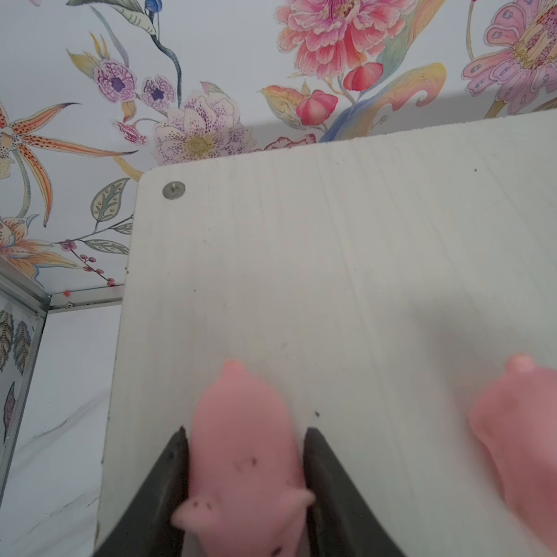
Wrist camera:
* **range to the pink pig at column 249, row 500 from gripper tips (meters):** 0.025
